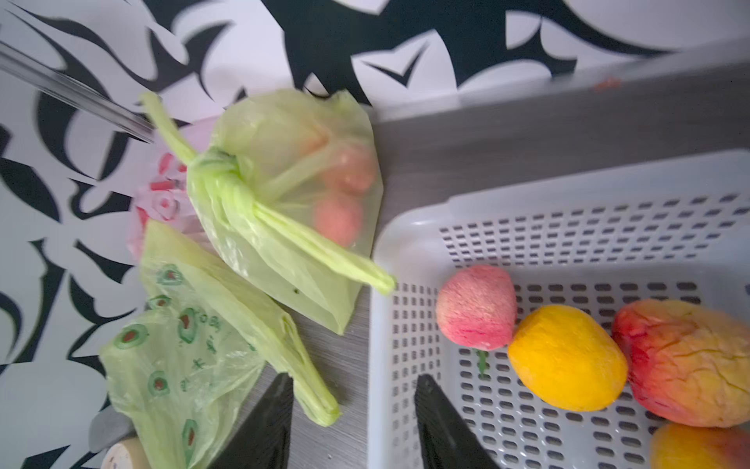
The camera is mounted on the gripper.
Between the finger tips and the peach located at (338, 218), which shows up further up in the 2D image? the peach located at (338, 218)
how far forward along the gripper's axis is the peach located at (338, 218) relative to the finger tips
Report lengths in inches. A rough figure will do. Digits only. 8
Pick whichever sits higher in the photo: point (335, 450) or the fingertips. the fingertips
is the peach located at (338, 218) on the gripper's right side no
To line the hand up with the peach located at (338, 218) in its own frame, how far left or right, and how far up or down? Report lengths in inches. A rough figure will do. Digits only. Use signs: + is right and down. -1, 1
